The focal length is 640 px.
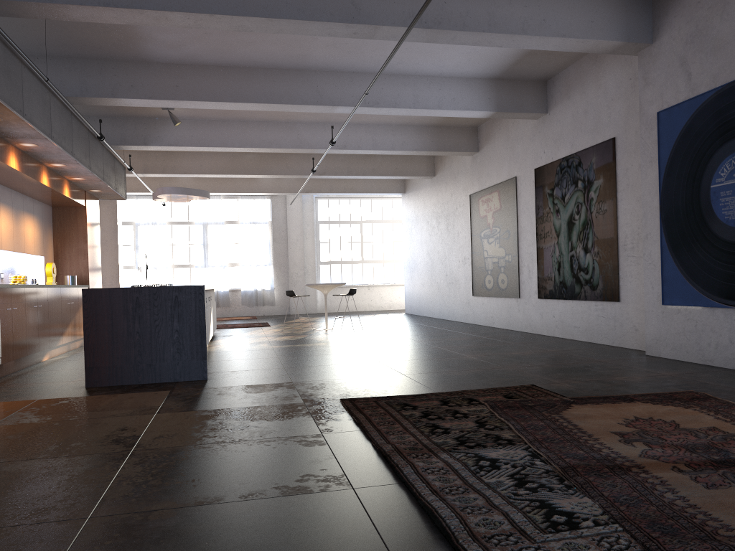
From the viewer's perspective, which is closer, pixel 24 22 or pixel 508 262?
pixel 24 22

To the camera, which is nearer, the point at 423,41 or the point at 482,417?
the point at 482,417

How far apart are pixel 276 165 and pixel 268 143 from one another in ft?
9.55

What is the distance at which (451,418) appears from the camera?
418 cm

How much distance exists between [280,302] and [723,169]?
1571 centimetres

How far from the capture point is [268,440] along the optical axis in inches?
150

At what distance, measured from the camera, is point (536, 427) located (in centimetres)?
382

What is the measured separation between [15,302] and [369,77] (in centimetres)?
549

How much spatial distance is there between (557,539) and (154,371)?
507cm

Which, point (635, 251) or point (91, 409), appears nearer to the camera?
point (91, 409)

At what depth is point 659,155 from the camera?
6.96 meters

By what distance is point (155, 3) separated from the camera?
578 centimetres

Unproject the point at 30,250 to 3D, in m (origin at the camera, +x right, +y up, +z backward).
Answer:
(-5.65, 0.60, -9.86)

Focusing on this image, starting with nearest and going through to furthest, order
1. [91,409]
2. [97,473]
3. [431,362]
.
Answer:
[97,473] → [91,409] → [431,362]

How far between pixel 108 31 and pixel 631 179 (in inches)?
256

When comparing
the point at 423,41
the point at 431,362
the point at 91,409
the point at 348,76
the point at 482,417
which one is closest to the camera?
the point at 482,417

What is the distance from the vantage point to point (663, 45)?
6845 mm

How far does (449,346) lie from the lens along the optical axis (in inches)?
349

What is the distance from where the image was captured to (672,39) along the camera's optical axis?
6.71 m

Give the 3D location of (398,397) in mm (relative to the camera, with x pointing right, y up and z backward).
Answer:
(34, -859, -5069)

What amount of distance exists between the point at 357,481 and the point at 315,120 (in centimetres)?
978

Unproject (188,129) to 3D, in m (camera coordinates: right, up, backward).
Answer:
(-3.69, 2.86, -11.38)

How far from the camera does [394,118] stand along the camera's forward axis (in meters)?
11.8
